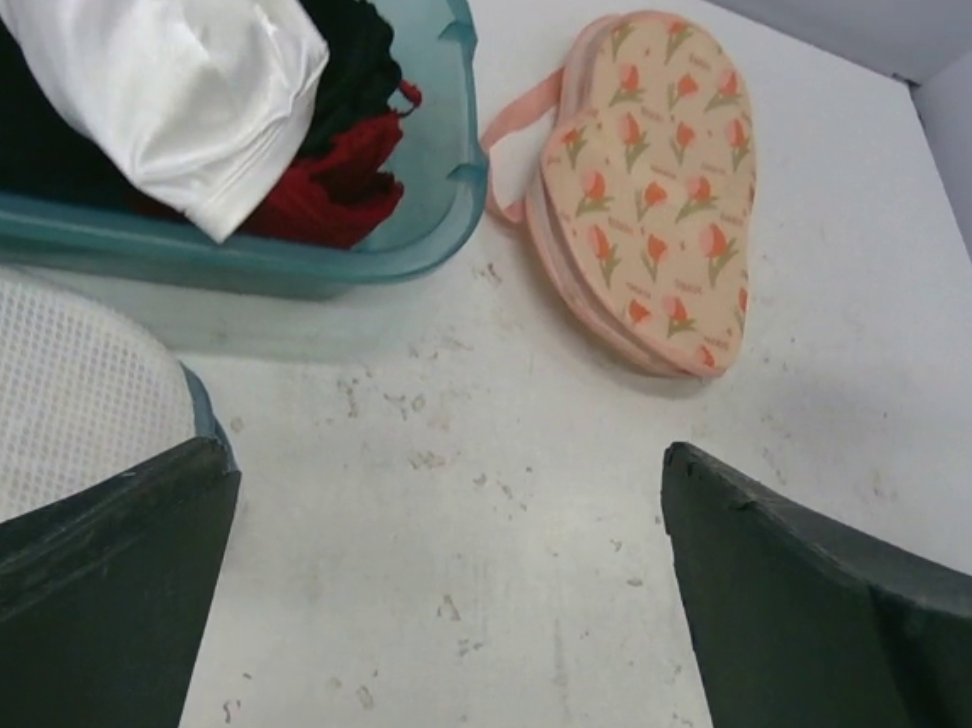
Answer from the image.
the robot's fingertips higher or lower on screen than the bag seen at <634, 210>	Lower.
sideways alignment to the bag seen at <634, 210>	117 millimeters right.
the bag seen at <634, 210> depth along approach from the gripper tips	333 millimeters.
